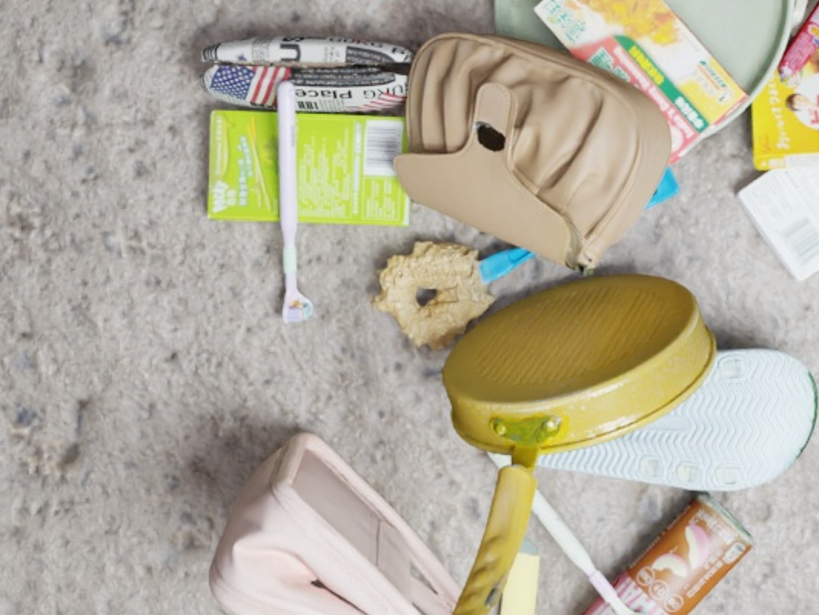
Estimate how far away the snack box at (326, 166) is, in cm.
109.8
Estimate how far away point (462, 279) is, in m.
1.07
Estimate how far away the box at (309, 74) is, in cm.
107.9
